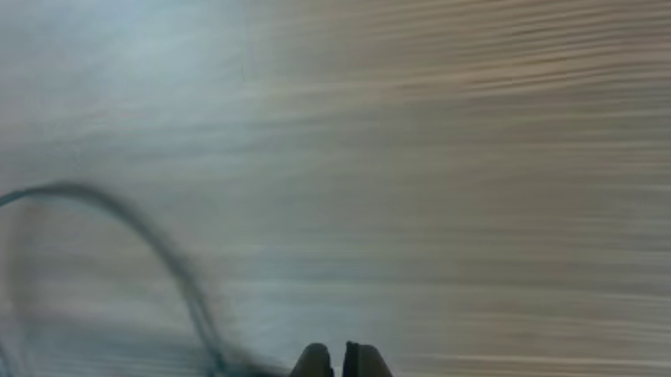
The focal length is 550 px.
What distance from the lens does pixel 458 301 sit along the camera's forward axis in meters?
0.245

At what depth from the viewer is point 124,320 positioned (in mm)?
305

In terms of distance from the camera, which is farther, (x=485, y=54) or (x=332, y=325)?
(x=332, y=325)

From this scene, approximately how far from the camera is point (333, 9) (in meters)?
0.219

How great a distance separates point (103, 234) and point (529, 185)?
213 mm

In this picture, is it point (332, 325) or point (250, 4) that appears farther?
point (332, 325)

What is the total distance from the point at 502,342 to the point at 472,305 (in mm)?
22

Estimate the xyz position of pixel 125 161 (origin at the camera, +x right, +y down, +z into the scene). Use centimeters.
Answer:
(-10.3, -1.3, 27.1)

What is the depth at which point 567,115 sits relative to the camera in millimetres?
207

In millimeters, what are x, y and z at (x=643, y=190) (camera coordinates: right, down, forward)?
(118, 1, 207)

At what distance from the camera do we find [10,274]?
0.319 meters

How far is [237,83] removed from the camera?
24.1 cm

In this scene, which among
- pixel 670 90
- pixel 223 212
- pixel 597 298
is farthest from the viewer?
pixel 223 212

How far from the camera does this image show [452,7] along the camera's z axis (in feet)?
0.676

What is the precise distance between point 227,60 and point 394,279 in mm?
123

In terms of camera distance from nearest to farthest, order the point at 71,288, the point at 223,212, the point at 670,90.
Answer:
the point at 670,90 → the point at 223,212 → the point at 71,288

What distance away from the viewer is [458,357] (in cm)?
25.4

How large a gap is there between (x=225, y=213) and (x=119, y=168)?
2.36 inches

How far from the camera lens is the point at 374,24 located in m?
0.216

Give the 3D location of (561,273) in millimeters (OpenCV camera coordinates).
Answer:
(94, 35, 227)

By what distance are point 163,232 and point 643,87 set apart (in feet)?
0.733

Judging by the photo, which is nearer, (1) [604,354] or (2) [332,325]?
(1) [604,354]
